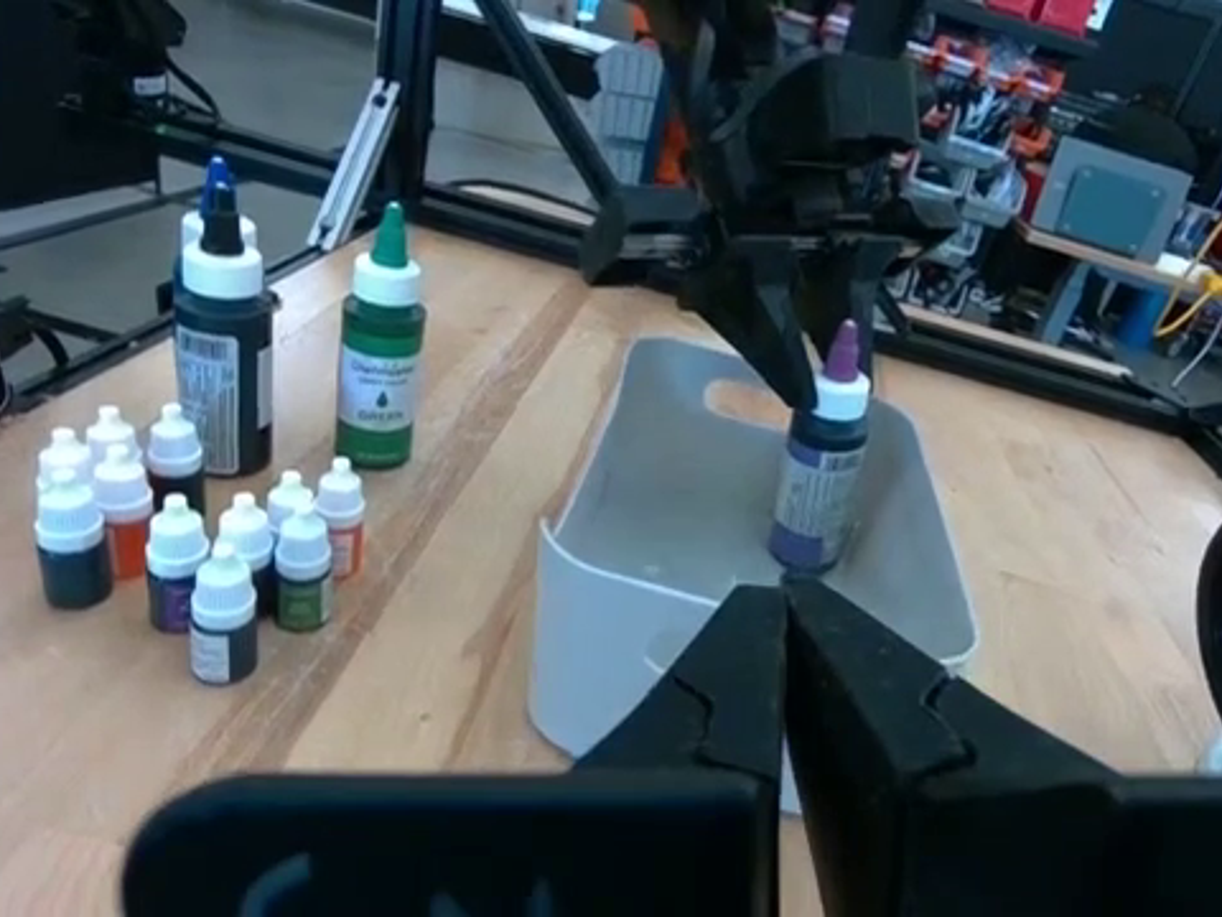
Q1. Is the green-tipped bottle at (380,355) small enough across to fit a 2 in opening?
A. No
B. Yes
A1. B

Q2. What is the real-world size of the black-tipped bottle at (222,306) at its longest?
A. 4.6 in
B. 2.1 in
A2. A

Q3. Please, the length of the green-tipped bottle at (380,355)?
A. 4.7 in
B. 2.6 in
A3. A

